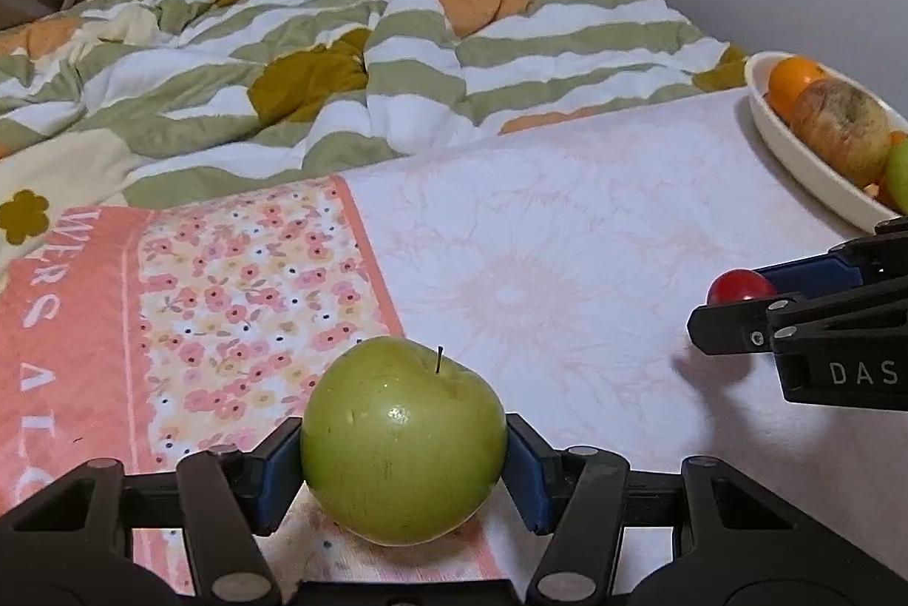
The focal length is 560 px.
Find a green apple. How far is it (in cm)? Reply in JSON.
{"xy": [402, 436], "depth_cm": 12.0}
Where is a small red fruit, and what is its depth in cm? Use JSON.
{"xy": [739, 283], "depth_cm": 18.0}
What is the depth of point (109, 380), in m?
0.204
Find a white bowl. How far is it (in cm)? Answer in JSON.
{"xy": [817, 176], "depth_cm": 25.3}
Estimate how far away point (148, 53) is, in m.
0.665
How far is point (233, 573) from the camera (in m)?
0.065
